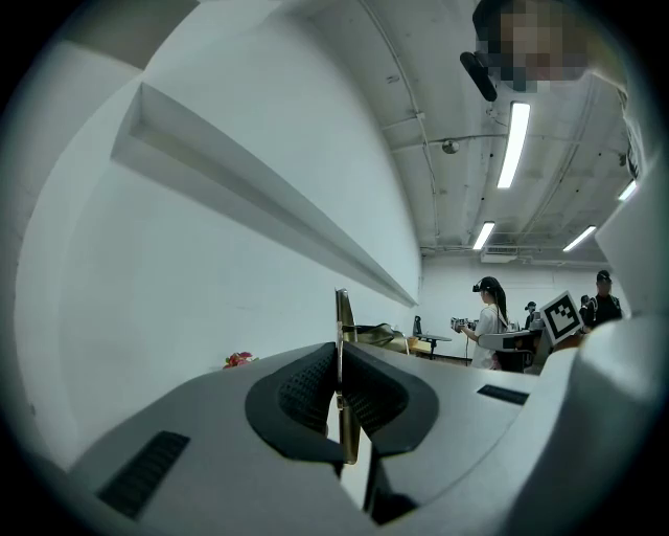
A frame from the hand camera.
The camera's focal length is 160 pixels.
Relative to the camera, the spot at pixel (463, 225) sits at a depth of 3195 millimetres.
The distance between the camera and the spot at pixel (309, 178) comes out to 584 millimetres.
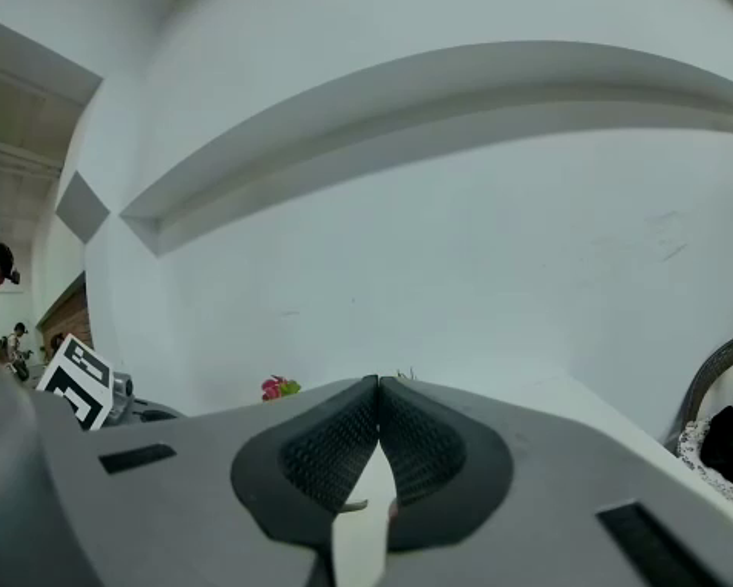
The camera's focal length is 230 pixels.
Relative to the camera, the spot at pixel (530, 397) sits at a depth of 431 millimetres.
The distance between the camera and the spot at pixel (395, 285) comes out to 527 millimetres.
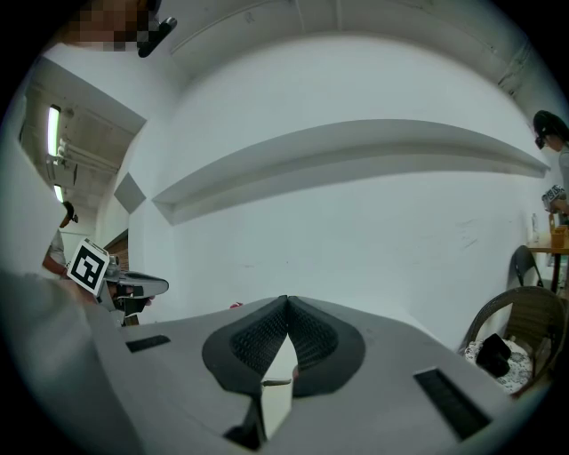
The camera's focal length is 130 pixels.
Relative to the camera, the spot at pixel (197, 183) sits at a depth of 616 millimetres.
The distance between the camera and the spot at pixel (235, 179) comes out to 643 millimetres.
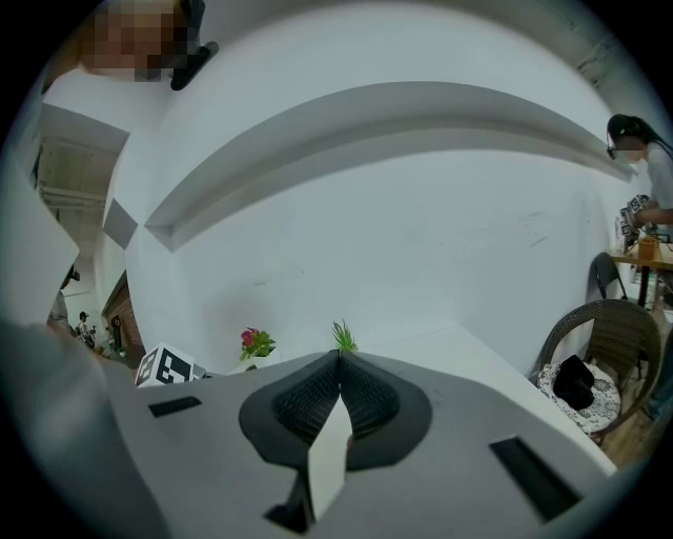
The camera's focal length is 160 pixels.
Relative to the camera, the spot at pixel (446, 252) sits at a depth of 435 millimetres.
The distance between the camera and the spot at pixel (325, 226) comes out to 489 millimetres.
